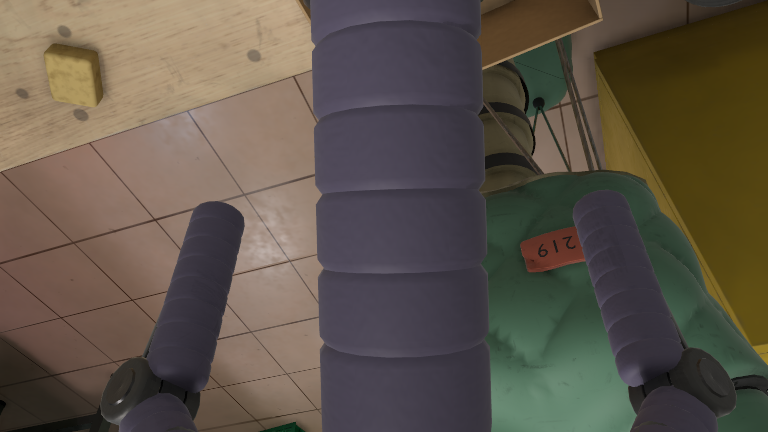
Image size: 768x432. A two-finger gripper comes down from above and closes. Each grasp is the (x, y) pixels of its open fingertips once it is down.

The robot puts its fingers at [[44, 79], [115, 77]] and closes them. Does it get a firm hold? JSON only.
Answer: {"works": true}

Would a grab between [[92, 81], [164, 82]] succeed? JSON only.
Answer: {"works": false, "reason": "finger_hits_object"}

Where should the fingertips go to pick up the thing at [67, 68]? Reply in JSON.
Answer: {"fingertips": [[42, 65], [113, 77]]}

